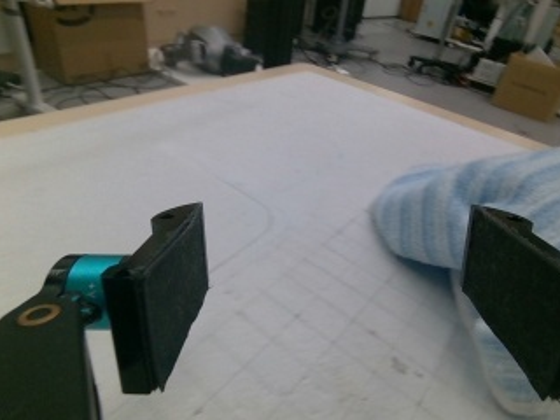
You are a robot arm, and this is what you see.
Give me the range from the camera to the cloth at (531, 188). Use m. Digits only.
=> 0.198
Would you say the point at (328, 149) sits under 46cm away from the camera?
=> Yes.
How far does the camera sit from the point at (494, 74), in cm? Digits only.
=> 279.9
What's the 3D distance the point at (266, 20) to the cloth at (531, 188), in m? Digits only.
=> 1.348
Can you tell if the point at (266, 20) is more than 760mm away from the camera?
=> Yes.
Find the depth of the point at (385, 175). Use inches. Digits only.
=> 13.4
